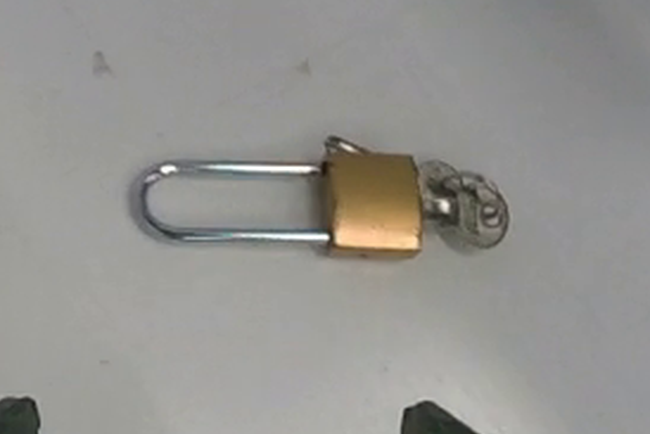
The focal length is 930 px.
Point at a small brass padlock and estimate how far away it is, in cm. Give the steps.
Position in the image: (383, 198)
Edge pixels: (139, 179), (505, 211)
Size in the image = √((505 − 139)² + (211 − 179)²) = 367 px
Actual size ≈ 11.0 cm
Distance = focal length × actual size / size in the image = 930 × 11.0 / 367 = 27.9 cm
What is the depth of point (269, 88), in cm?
27.3
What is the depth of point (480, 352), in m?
0.264
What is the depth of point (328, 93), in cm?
27.8
